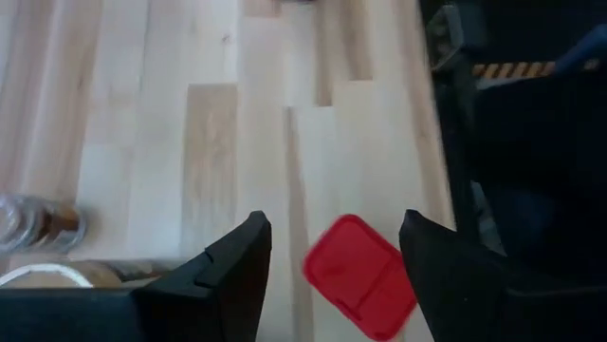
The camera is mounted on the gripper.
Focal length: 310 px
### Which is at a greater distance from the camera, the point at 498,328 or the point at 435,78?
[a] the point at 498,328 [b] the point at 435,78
b

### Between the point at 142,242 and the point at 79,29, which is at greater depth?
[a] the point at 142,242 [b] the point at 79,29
b

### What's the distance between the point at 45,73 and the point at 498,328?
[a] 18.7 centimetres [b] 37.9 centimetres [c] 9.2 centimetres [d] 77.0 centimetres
b

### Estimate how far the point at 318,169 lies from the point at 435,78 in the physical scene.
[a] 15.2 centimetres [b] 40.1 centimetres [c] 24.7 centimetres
a

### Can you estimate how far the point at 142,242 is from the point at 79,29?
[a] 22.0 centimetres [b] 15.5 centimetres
a

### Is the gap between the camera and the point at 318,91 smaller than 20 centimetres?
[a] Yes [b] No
b

